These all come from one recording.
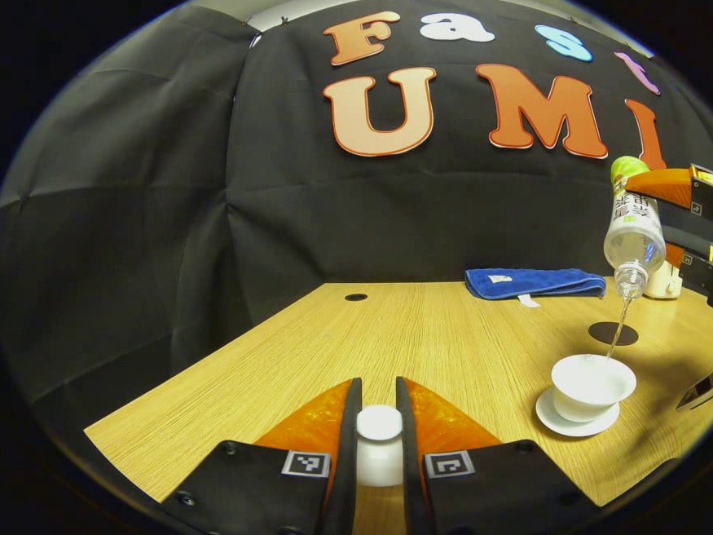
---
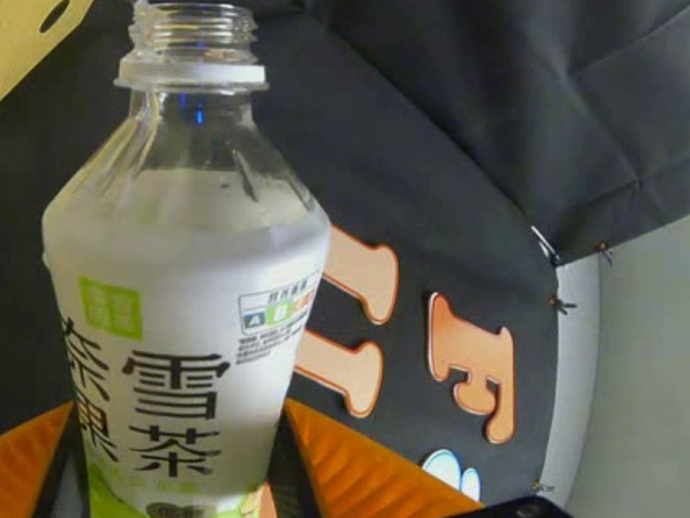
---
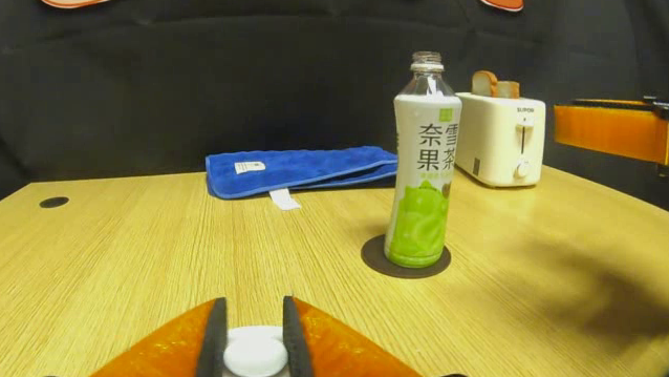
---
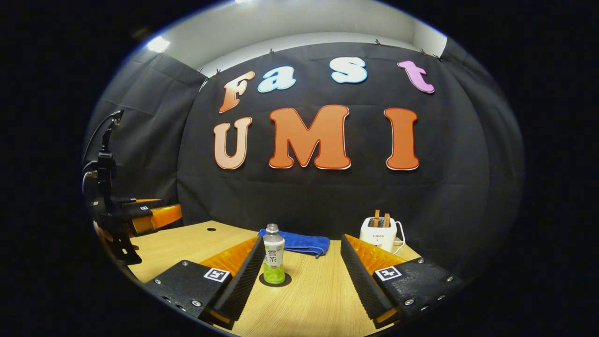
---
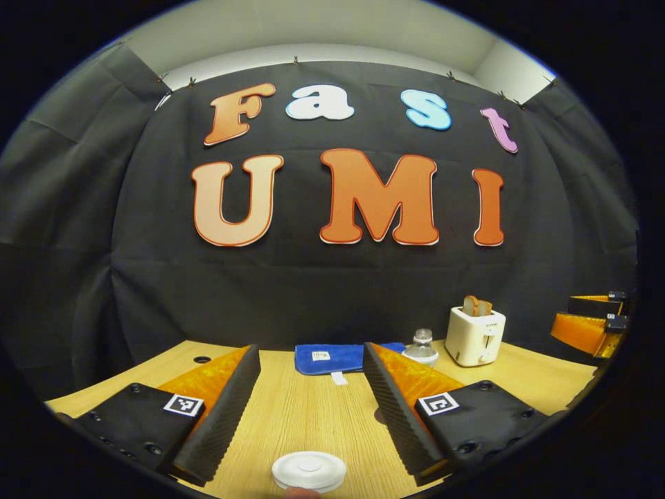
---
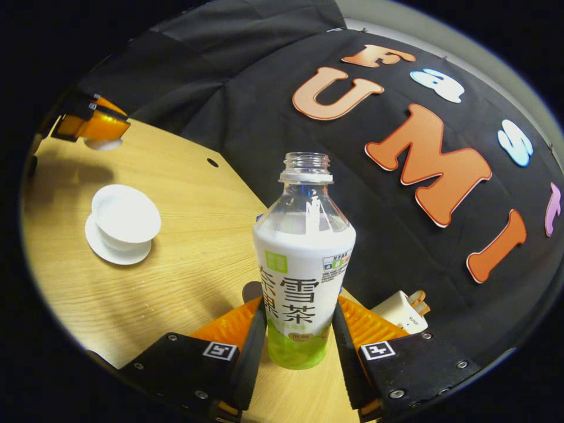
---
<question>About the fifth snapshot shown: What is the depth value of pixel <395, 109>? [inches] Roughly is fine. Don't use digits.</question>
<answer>twenty-six inches</answer>
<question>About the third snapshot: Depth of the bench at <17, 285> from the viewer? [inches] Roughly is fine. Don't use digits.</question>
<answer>eight inches</answer>
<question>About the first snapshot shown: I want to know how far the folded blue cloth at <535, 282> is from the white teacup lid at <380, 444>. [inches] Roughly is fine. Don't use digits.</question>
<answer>twenty-four inches</answer>
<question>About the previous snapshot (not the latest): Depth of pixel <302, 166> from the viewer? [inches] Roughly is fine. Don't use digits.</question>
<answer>twenty-five inches</answer>
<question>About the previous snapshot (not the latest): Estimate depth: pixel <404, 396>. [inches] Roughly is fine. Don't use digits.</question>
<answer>three inches</answer>
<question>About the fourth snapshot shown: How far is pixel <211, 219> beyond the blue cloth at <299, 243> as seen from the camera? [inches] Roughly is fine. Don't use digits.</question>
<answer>nine inches</answer>
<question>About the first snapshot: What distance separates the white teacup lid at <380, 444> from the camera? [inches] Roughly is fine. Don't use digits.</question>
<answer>three inches</answer>
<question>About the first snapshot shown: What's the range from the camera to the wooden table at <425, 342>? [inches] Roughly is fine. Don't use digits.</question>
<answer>fourteen inches</answer>
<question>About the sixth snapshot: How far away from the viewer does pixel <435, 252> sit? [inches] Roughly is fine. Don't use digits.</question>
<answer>sixteen inches</answer>
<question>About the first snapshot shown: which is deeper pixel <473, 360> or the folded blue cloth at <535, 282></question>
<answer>the folded blue cloth at <535, 282></answer>
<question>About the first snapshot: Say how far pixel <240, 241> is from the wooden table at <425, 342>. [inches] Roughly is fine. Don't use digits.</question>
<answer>twenty-three inches</answer>
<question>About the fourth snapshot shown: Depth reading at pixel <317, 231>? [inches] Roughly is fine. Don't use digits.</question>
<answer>twenty-four inches</answer>
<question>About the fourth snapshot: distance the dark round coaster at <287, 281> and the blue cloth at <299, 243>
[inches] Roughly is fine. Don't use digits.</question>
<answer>nine inches</answer>
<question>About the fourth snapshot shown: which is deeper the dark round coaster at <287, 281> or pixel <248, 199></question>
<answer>pixel <248, 199></answer>
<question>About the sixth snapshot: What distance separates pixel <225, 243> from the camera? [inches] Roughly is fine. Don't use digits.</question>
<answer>fourteen inches</answer>
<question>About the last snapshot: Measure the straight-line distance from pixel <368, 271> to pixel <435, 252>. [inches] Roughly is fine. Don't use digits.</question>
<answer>nine inches</answer>
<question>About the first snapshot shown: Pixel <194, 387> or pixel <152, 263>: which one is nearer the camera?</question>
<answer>pixel <194, 387></answer>
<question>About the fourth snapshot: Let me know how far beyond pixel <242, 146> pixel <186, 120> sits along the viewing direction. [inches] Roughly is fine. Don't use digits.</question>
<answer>seven inches</answer>
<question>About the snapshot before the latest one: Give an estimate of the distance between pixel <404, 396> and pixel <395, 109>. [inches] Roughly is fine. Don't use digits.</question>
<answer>thirty-seven inches</answer>
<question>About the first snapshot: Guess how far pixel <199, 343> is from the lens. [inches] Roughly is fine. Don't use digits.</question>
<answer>twenty-one inches</answer>
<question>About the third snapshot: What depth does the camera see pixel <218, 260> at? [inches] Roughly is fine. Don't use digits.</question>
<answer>thirteen inches</answer>
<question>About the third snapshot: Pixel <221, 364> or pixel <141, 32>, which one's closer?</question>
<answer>pixel <221, 364></answer>
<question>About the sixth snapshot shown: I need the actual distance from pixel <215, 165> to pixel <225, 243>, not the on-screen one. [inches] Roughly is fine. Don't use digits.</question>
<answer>seventeen inches</answer>
